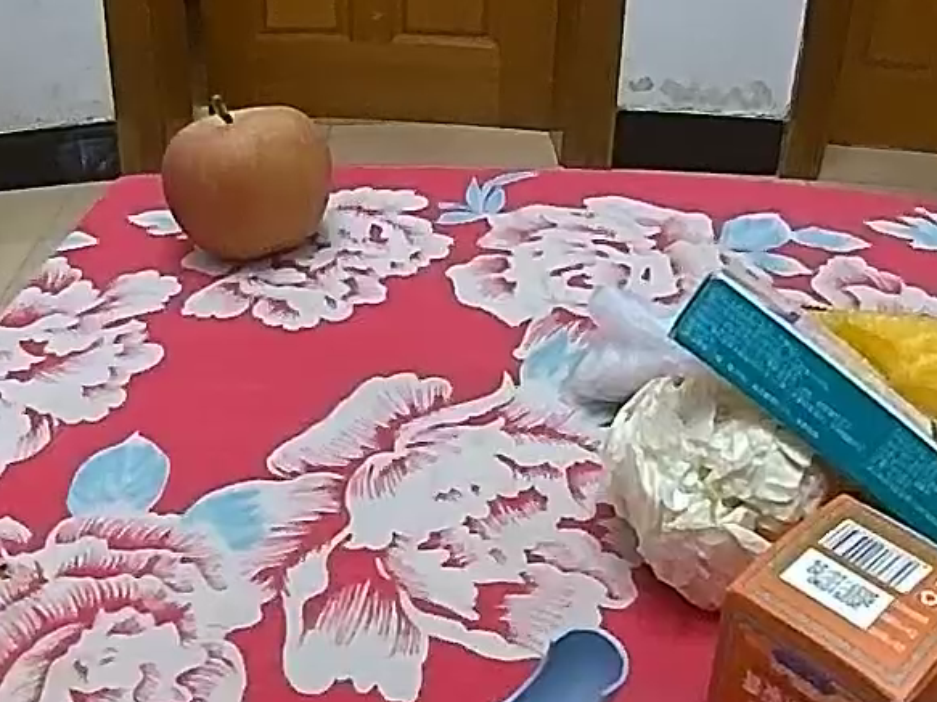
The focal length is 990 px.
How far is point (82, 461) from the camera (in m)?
0.29
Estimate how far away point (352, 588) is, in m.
0.25
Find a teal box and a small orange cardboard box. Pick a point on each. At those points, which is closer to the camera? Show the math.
Teal box: pixel (899, 458), depth ~ 21.8 cm
Small orange cardboard box: pixel (846, 640), depth ~ 18.3 cm
Comparison: 18.3 < 21.8
Closer to the camera: small orange cardboard box
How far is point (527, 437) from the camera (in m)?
0.31
